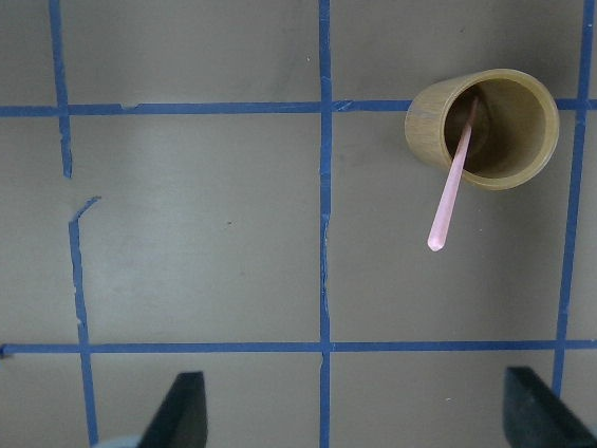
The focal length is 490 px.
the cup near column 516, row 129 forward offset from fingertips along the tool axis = 24 cm.
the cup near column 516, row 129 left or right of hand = Right.
